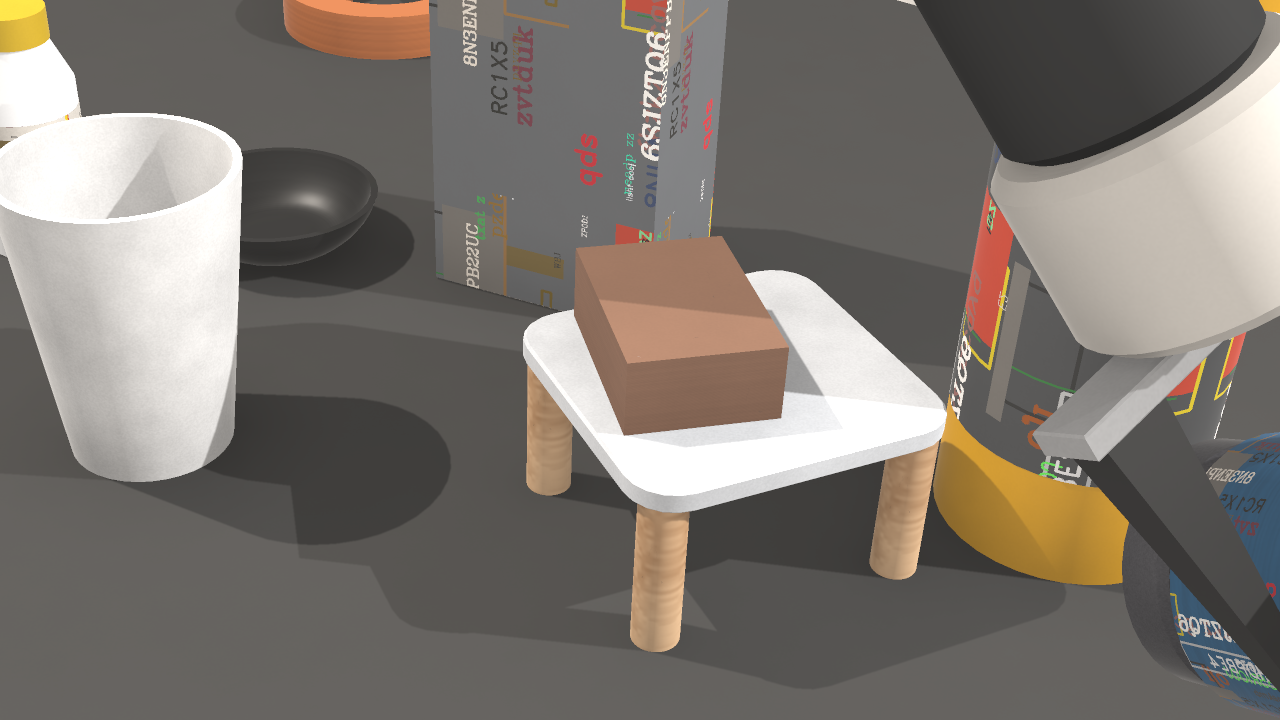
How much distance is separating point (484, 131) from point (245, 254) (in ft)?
0.371

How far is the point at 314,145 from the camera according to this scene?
0.784m

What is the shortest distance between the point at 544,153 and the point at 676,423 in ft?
0.587

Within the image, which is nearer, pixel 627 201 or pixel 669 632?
pixel 669 632

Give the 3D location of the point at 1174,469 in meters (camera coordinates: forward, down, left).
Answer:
(0.302, 0.020, -0.100)

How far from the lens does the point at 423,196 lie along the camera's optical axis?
0.744 meters

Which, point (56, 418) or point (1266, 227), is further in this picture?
point (56, 418)

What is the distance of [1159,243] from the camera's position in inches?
11.15

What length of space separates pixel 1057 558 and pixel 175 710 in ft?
0.920

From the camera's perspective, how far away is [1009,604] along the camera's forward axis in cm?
52.4

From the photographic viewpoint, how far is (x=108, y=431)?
21.37 inches

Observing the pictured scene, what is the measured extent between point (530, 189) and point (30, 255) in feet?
0.667

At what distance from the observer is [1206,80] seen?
27.8 centimetres

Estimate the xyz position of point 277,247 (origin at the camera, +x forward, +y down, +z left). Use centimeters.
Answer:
(65.6, -4.6, 14.7)

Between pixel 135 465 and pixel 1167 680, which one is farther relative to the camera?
pixel 135 465

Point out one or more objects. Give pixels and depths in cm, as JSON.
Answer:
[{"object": "bowl", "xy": [300, 204], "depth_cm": 72.0}]

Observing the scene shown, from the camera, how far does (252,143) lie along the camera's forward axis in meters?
0.782

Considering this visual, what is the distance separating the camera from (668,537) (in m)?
0.474
